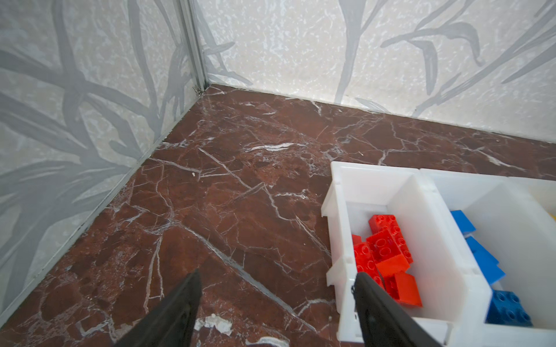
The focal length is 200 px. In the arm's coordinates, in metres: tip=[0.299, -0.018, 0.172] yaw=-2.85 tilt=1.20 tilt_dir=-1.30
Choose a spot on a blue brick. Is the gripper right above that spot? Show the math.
Blue brick: at (464, 223)
Where the gripper would land: (267, 327)
Error right in the picture ≈ 0.291 m
Error up in the picture ≈ 0.112 m
Picture right, in the arm's axes = (cos(yaw), sin(yaw)) = (cos(-2.85), sin(-2.85)) = (-0.958, -0.287)
Picture up, in the arm's axes = (-sin(yaw), cos(yaw)) = (0.287, -0.958)
Move = error right · picture right + error up · picture up = 0.291 · (-0.958, -0.287) + 0.112 · (0.287, -0.958) = (-0.247, -0.191) m
New position = tip + move = (0.299, -0.018) + (-0.247, -0.191) = (0.052, -0.209) m
Length of the move = √((-0.247)² + (-0.191)²) = 0.312 m
Lined up (within 0.02 m)? 0.312 ≥ 0.02, so no
